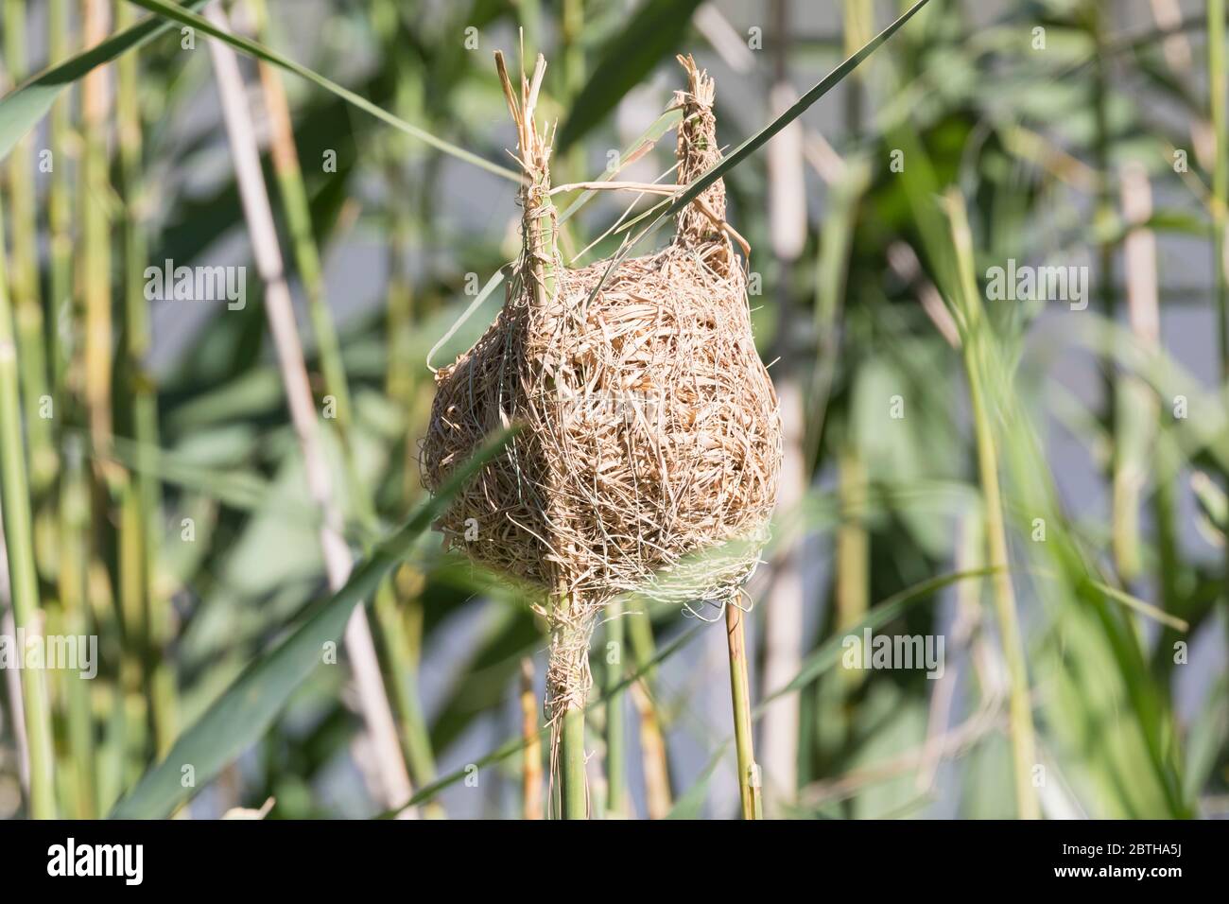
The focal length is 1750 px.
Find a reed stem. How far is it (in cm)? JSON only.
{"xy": [995, 514], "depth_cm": 72.1}
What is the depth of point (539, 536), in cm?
55.6
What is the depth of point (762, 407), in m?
0.590
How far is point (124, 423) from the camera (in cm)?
88.3
